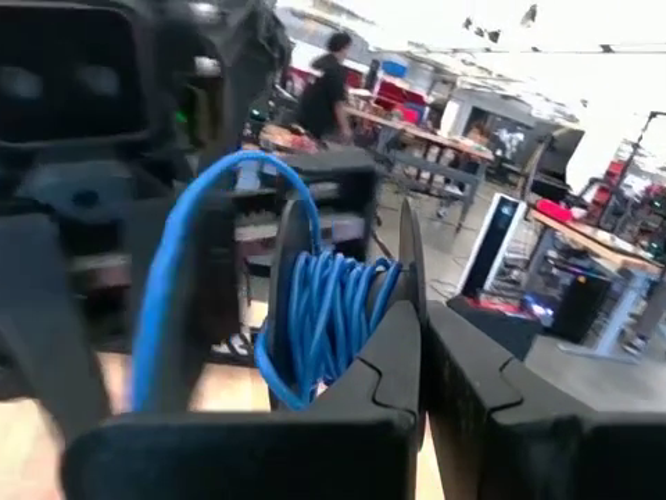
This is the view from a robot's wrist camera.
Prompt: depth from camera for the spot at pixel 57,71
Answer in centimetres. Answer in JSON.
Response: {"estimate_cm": 12.2}

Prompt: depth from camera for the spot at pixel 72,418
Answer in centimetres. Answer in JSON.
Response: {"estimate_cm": 10.8}

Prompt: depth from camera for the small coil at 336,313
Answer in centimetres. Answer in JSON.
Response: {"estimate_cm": 12.3}

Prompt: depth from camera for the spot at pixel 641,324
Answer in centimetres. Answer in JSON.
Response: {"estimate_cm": 303.5}

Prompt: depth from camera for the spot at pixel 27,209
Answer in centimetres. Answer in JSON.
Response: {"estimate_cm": 12.9}

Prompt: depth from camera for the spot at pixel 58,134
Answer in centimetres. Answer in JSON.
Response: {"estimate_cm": 13.0}

